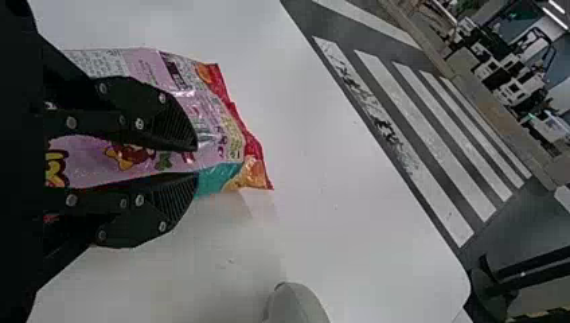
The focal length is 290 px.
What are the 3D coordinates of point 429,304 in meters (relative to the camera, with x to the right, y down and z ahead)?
(0.180, 0.186, 0.373)

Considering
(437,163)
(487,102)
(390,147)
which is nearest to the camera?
(390,147)

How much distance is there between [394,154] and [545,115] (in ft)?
23.521

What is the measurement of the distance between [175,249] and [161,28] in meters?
0.311

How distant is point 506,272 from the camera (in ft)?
6.952

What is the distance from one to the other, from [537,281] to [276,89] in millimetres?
2063

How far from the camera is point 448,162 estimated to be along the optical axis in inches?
117.54

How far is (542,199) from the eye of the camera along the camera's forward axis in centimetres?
431.9

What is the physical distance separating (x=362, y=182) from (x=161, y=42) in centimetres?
34.2

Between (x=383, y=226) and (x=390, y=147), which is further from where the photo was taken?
(x=390, y=147)

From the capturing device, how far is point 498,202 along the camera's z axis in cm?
312.4

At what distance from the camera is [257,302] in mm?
250

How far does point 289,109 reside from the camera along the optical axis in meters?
0.454

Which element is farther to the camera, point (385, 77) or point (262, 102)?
point (385, 77)

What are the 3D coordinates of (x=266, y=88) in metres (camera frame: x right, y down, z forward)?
(-0.035, -0.112, 0.455)

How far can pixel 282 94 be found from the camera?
0.467 m

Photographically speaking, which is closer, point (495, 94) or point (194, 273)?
point (194, 273)

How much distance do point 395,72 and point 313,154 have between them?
3859mm

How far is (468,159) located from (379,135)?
1681 millimetres

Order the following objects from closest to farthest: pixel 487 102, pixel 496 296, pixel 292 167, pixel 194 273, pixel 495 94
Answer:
pixel 194 273, pixel 292 167, pixel 496 296, pixel 487 102, pixel 495 94

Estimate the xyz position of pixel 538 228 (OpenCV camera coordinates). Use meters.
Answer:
(2.923, 0.798, 3.401)

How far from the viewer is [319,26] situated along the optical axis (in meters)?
3.177

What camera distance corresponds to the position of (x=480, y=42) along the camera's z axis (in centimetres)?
787.5
